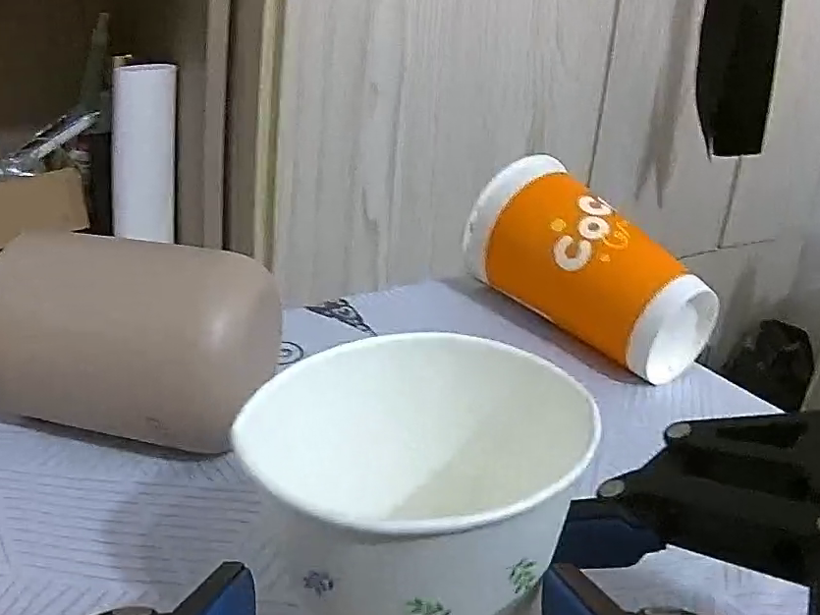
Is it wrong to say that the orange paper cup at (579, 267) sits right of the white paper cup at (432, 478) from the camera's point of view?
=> no
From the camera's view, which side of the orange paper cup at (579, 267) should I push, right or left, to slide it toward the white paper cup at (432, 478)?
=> right
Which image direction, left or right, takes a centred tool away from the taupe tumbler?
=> right
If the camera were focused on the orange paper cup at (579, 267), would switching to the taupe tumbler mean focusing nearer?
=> yes
